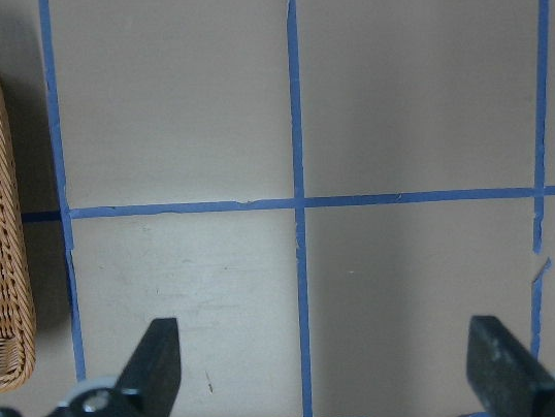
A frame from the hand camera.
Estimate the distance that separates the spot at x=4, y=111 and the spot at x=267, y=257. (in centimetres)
27.4cm.

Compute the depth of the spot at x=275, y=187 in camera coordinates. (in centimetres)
48.0cm.

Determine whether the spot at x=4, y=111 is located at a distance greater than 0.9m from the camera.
No.

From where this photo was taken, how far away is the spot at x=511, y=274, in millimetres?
482mm.

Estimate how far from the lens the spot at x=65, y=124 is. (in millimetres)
480mm.

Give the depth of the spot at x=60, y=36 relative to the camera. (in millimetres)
470mm.

